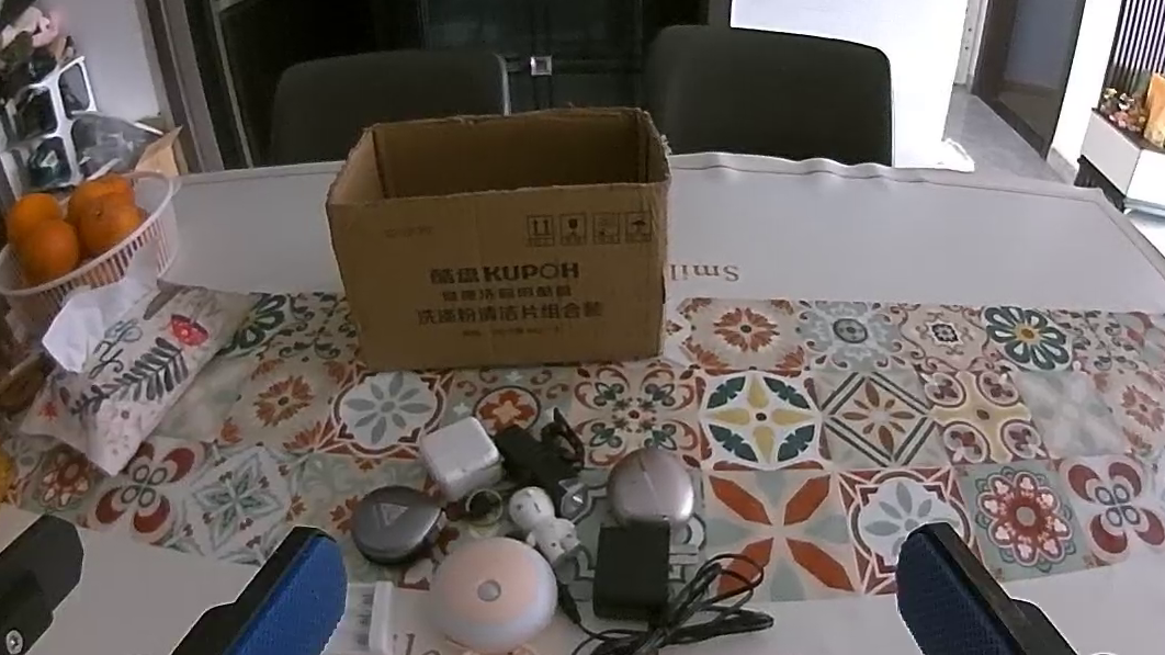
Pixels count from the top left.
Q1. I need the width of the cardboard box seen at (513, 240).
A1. 0.230 m

